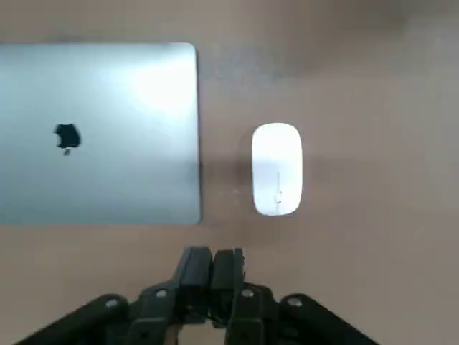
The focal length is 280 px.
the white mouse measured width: 5.9 cm
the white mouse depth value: 32.7 cm
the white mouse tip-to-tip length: 11.2 cm
